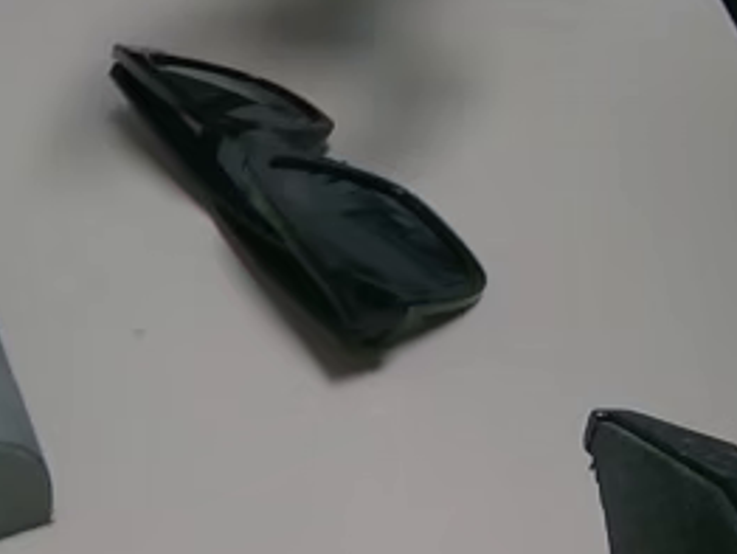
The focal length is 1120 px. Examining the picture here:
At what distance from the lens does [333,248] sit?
25.2 cm

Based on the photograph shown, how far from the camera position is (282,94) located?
1.082 feet

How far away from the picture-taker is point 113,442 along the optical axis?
225 mm

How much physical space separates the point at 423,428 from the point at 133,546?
65 mm

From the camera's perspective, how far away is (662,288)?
26.8 cm

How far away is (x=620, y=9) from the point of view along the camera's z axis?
1.286 feet

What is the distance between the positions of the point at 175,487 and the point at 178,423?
0.061 feet

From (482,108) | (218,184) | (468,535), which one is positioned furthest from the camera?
(482,108)

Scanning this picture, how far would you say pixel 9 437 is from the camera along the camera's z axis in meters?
0.20

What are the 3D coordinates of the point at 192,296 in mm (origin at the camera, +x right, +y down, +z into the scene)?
(-43, 4, 266)

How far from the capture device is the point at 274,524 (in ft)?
0.68

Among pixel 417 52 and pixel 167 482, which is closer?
pixel 167 482

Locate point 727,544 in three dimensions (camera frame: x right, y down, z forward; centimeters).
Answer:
(3.0, 2.3, 9.8)

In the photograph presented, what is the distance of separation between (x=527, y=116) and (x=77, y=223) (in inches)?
5.26

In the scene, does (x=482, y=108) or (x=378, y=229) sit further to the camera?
(x=482, y=108)

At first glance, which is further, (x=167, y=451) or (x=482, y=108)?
(x=482, y=108)

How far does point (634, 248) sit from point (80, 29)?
8.56 inches

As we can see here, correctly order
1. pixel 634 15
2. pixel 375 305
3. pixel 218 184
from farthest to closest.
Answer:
1. pixel 634 15
2. pixel 218 184
3. pixel 375 305

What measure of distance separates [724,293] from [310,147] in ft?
0.37

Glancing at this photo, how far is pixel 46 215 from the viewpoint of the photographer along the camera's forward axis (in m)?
0.29

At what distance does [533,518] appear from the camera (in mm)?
211

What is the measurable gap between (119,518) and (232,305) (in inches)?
2.77

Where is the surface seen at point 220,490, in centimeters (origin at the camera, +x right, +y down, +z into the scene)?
(-2.9, 4.2, 21.5)
